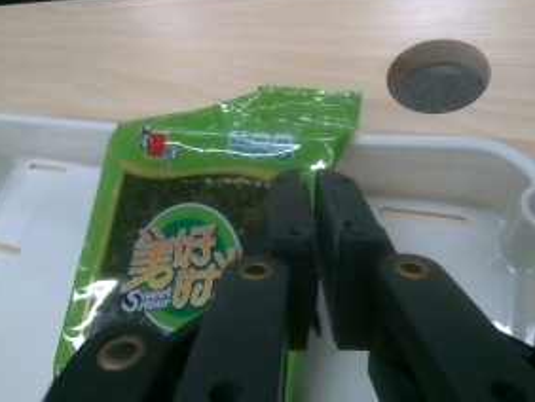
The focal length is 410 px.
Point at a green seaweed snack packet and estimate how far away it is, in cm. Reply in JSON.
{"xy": [192, 164], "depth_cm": 17.1}
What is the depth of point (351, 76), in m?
0.229
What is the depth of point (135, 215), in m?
0.178
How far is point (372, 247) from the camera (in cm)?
7.5
